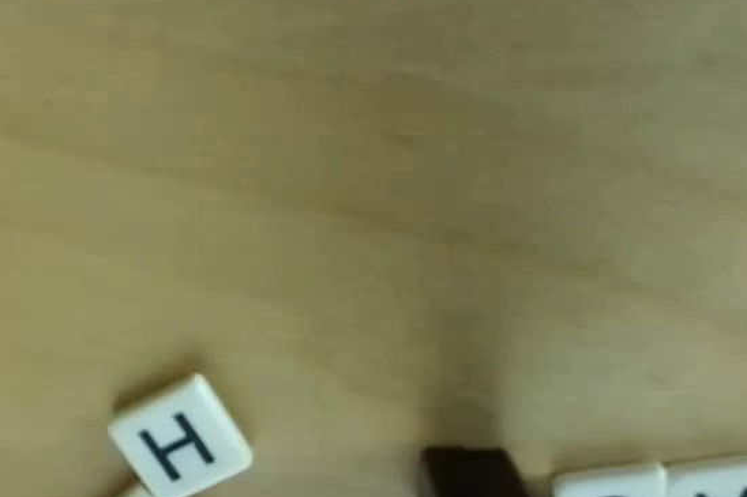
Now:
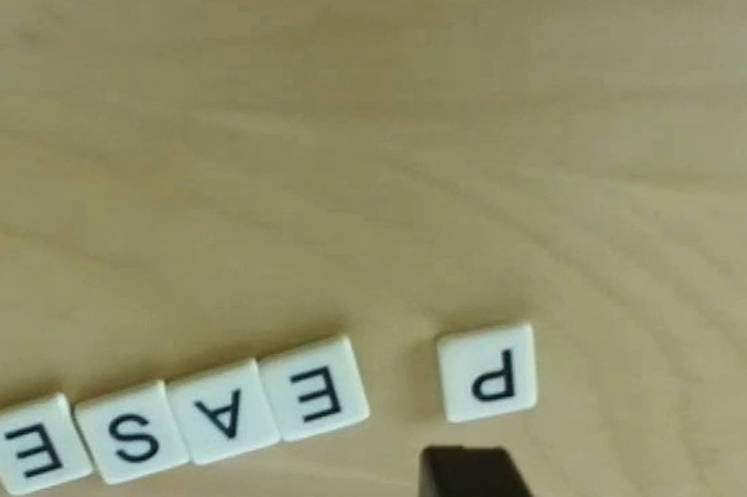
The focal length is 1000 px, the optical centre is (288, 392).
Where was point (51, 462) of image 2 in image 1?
out of view
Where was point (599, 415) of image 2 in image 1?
out of view
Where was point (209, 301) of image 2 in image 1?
out of view
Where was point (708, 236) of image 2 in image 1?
out of view
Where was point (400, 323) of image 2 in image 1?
out of view
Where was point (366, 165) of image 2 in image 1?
out of view
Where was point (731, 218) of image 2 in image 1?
out of view
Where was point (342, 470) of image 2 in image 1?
out of view
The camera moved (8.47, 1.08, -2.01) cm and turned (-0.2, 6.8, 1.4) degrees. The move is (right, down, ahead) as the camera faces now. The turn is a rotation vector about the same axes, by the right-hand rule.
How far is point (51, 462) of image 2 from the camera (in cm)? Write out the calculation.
Match in image 1: out of view, so can't triangulate
Estimated depth ≈ 20.2 cm
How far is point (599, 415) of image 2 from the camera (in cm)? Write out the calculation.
Match in image 1: out of view, so can't triangulate
Estimated depth ≈ 21.3 cm
